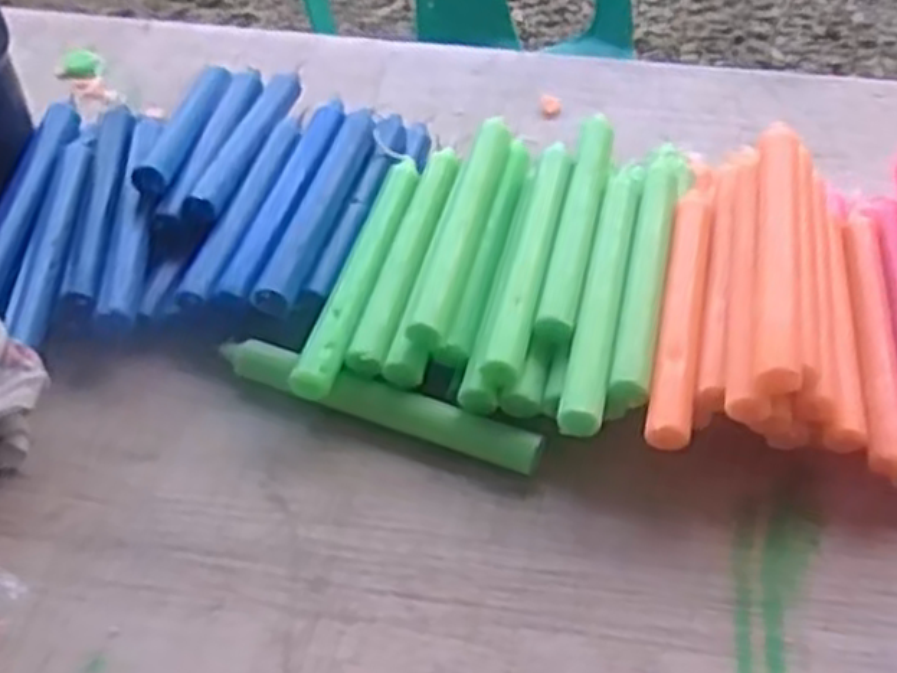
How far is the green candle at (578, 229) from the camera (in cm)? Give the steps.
Edge pixels: (601, 116), (549, 342)
Real size ≈ 11.8 cm
Size in the image = √((601 − 549)² + (342 − 116)²) = 232 px
Focal length ≈ 1030 px
Depth = focal length × real size ÷ size in the image = 1030 × 11.8 ÷ 232 = 52.4 cm
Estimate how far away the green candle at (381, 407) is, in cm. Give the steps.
Edge pixels: (220, 349), (539, 458)
Real size ≈ 16.0 cm
Size in the image = √((539 − 220)² + (458 − 349)²) = 337 px
Depth = focal length × real size ÷ size in the image = 1030 × 16.0 ÷ 337 = 48.9 cm
